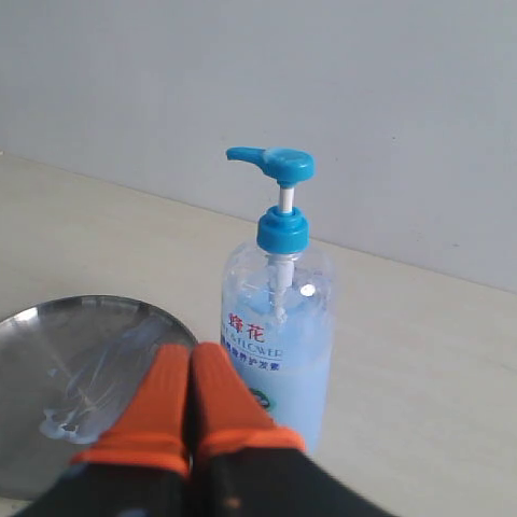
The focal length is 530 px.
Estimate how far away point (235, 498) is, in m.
0.064
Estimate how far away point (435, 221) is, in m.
0.648
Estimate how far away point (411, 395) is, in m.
0.506
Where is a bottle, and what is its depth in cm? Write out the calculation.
Position in the image: (276, 333)
Opposite edges: (222, 298), (330, 300)
Apparent size = √((330 − 222)² + (300 − 298)²) = 108 px
True size ≈ 7.7 cm
Depth = focal length × true size / apparent size = 530 × 7.7 / 108 = 37.8 cm
